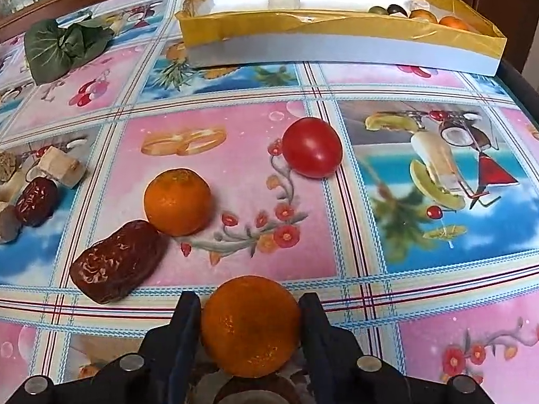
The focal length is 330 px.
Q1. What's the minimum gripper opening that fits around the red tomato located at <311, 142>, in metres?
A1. 0.032

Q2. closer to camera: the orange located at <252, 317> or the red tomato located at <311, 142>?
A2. orange

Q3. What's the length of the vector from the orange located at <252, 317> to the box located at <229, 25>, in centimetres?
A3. 20.7

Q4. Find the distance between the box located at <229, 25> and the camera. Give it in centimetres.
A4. 21.3

